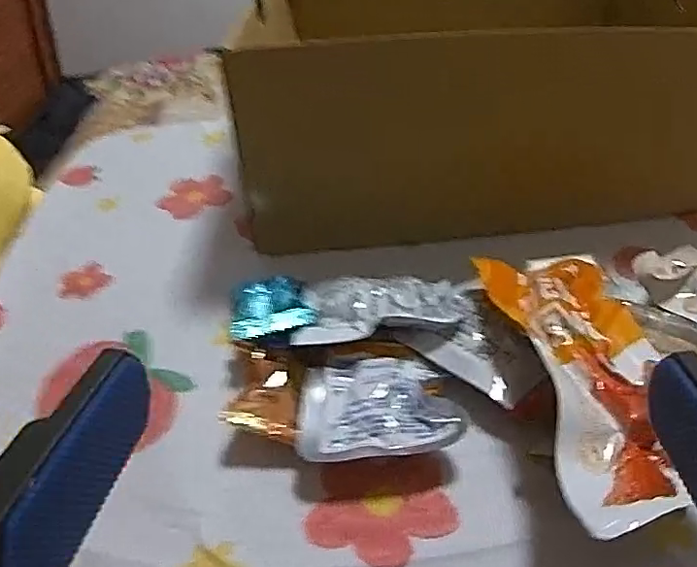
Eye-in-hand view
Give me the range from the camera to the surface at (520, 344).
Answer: 24.2 cm from the camera.
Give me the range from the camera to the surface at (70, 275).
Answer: 33.7 cm from the camera.
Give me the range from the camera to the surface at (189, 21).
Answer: 202.3 cm from the camera.
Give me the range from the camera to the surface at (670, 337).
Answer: 23.6 cm from the camera.
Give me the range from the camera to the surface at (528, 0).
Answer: 45.0 cm from the camera.
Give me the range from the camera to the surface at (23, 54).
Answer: 102.5 cm from the camera.
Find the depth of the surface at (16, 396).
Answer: I'd estimate 26.3 cm.
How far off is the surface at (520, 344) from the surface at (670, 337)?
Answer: Roughly 6.9 cm.
